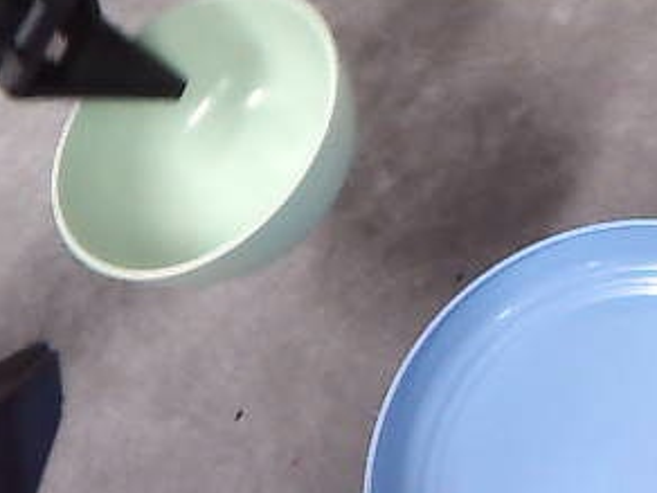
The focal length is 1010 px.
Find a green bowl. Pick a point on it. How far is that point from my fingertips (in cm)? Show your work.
Where the fingertips would meet: at (440, 373), depth ≈ 12.3 cm
Green bowl: at (196, 187), depth ≈ 45.8 cm
Ahead = object depth − fingertip depth = 45.8 − 12.3 = 33.5 cm
Right of the fingertips ≈ -10.7 cm
Down from the fingertips ≈ -0.3 cm
Distance = √(ahead² + right² + down²) = √(33.5² + (-10.7)² + (-0.3)²) = 35.2 cm
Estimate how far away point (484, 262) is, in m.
0.475
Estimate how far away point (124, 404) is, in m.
0.509
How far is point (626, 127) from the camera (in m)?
0.490
